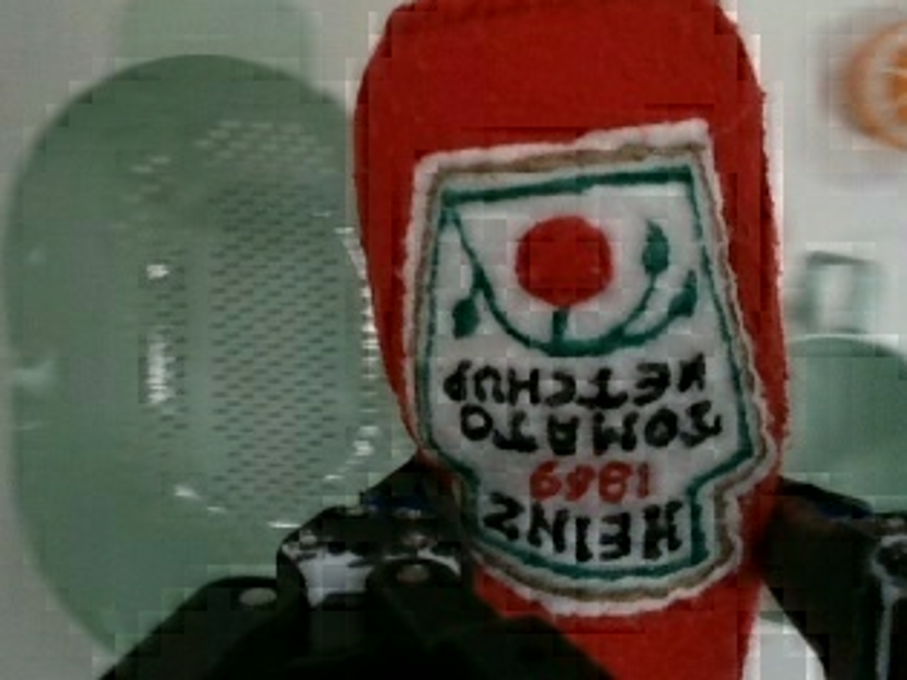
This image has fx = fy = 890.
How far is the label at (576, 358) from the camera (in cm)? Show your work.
True size: about 6.7 cm
Edges: (534, 144), (627, 610)
Apparent size = sqrt((627 - 534)^2 + (610 - 144)^2) = 475 px
Distance from the camera = focal length * true size / apparent size = 890 * 6.7 / 475 = 12.6 cm
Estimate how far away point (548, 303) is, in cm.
11.9
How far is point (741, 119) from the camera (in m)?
0.117
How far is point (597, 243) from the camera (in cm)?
11.7
